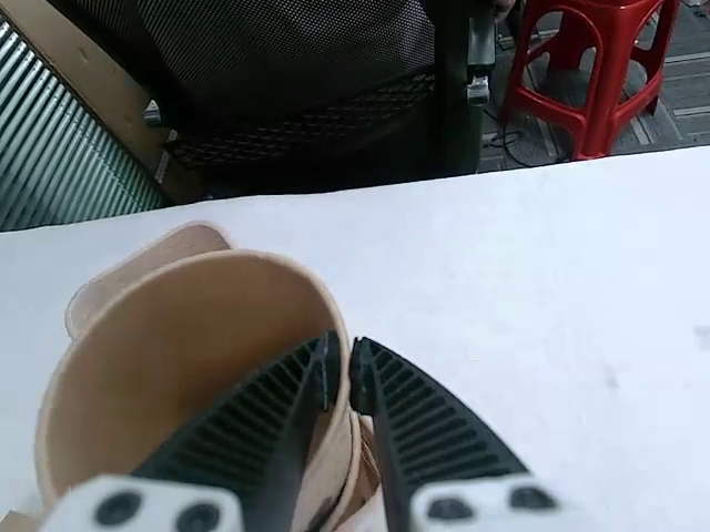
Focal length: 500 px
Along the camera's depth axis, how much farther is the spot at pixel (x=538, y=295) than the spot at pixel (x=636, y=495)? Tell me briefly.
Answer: It's 7.7 cm farther away.
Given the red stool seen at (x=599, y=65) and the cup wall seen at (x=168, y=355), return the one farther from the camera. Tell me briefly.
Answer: The red stool sits farther back.
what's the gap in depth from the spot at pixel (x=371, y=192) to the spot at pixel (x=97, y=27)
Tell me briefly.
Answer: Just about 14.4 cm.
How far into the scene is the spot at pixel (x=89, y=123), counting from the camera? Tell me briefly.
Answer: 104.3 cm or so.
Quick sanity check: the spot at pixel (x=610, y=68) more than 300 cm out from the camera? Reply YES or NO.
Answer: NO
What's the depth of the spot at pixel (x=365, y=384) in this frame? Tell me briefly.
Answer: It's 12.2 cm away.
